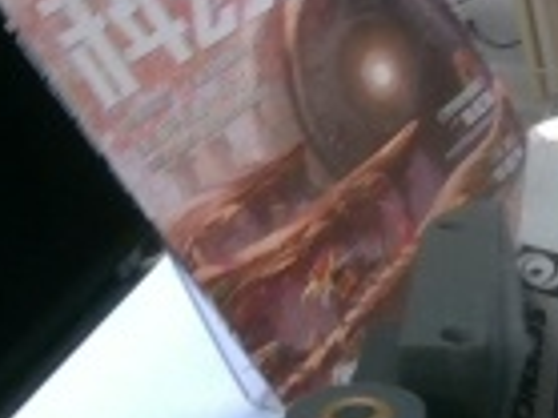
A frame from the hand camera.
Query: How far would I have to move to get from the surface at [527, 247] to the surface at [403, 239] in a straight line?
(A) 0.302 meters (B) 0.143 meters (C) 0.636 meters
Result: A
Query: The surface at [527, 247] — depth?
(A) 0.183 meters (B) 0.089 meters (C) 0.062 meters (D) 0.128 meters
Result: B
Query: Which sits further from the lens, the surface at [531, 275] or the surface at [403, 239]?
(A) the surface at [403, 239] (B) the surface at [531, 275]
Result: A
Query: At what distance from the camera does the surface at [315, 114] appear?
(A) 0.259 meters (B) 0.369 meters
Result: B
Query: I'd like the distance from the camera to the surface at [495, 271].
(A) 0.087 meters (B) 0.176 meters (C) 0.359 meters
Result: A
